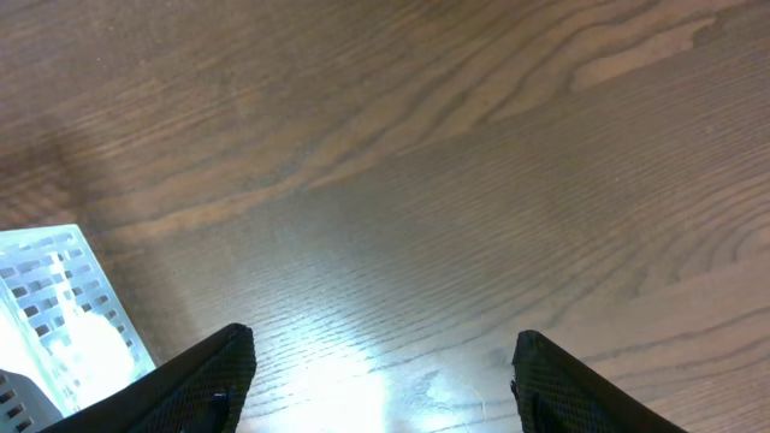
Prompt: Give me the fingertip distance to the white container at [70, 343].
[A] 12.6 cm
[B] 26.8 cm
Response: [B]

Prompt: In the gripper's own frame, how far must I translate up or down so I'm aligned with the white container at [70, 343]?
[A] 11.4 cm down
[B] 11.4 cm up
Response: [A]

